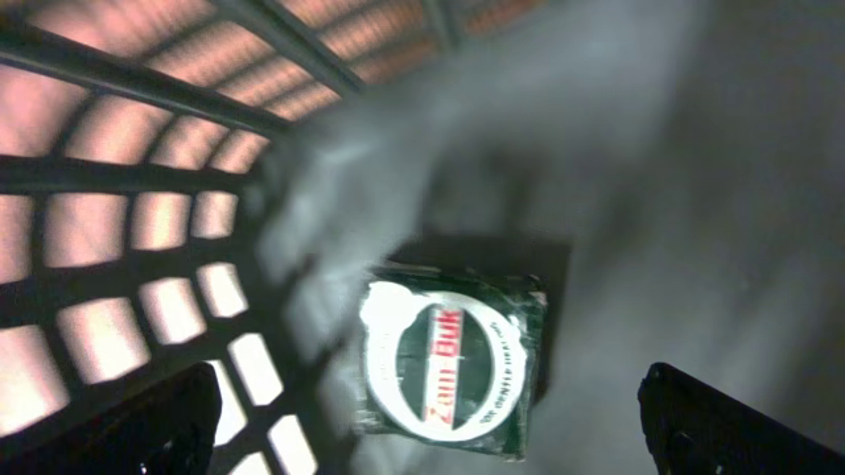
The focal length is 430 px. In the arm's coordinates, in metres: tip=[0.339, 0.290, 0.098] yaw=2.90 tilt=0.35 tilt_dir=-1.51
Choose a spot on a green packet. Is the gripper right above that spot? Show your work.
Green packet: at (453, 323)
Where the gripper would land: (439, 316)
Offset right in the picture ~ 0.005 m
Offset up in the picture ~ -0.002 m
Picture right, in the arm's axes = (cos(yaw), sin(yaw)) = (cos(2.90), sin(2.90)) = (-0.971, 0.239)
Picture up, in the arm's axes = (-sin(yaw), cos(yaw)) = (-0.239, -0.971)
Move = offset right * picture right + offset up * picture up = 0.005 * (-0.971, 0.239) + (-0.002) * (-0.239, -0.971) = (-0.004, 0.003) m
Goal = tip + move = (0.339, 0.290) + (-0.004, 0.003) = (0.335, 0.293) m
Distance to move = sqrt((-0.004)**2 + 0.003**2) = 0.005 m
Lined up (within 0.02 m)? 0.005 < 0.02, so yes
